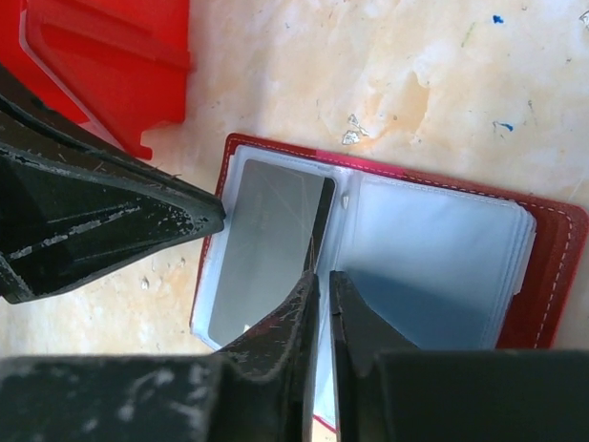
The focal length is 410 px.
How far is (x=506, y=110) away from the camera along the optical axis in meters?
0.120

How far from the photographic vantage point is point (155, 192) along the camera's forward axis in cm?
17.3

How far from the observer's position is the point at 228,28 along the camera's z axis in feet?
0.707

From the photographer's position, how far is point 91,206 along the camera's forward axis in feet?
0.559

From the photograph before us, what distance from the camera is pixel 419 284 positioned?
0.129m

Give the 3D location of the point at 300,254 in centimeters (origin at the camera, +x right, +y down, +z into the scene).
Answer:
(0.3, 1.3, 16.5)

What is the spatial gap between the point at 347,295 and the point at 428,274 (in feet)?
0.097

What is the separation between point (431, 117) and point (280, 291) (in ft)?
0.295

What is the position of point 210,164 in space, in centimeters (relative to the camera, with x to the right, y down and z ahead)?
(-4.3, -3.0, 22.2)

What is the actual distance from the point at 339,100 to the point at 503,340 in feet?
0.348

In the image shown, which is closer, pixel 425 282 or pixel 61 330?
pixel 425 282

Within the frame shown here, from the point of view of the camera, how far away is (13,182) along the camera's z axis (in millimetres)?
156

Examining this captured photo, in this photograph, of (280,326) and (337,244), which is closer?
(280,326)

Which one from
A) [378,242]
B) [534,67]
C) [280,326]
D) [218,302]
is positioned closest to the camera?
[280,326]

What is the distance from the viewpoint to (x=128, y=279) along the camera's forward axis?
0.280m

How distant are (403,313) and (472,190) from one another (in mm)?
46

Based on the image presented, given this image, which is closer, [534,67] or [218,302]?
[534,67]

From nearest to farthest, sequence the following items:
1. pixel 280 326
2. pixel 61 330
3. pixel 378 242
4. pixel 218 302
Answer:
pixel 280 326, pixel 378 242, pixel 218 302, pixel 61 330

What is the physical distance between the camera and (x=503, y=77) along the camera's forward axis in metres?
0.121

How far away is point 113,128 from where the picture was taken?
8.00 inches

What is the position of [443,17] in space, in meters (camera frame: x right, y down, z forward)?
(0.051, -0.069, 0.135)

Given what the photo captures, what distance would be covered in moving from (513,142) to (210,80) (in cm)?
16.1

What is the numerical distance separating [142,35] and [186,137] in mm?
55
